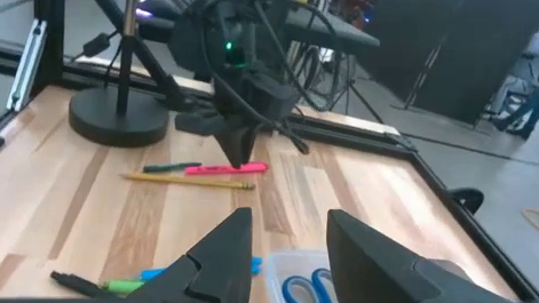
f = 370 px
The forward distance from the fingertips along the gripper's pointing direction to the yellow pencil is 36.2 centimetres.
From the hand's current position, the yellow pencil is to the left.
